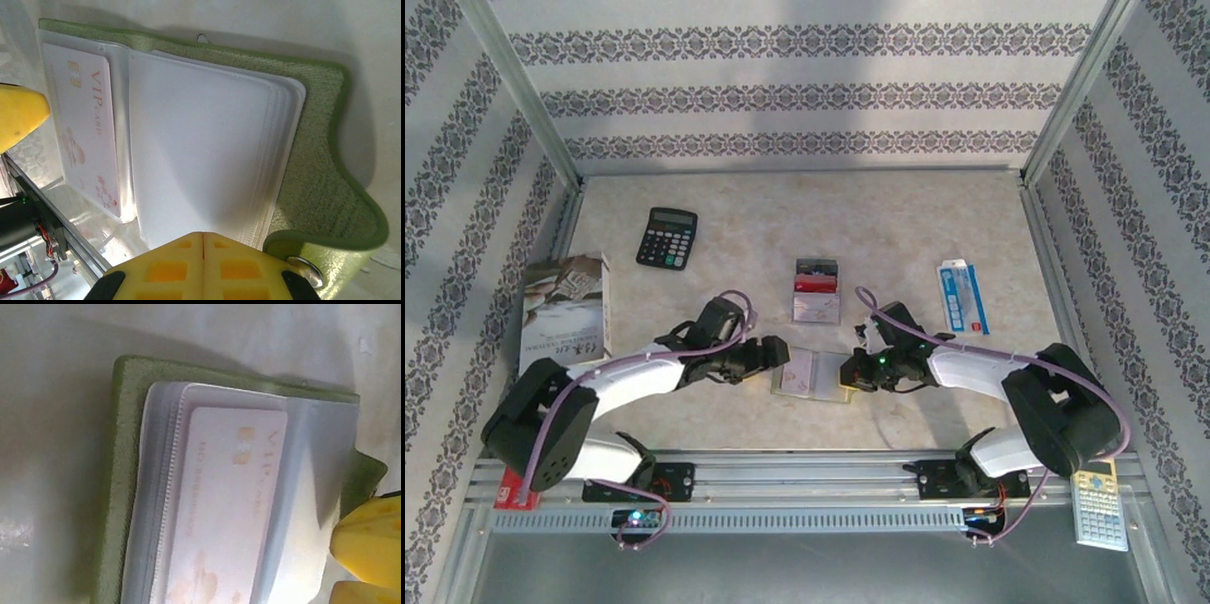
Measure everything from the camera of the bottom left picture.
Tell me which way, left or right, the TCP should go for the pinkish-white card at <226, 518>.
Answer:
I'd say right.
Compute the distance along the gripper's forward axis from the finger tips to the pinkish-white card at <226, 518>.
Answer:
Roughly 4.0 cm ahead of the tips.
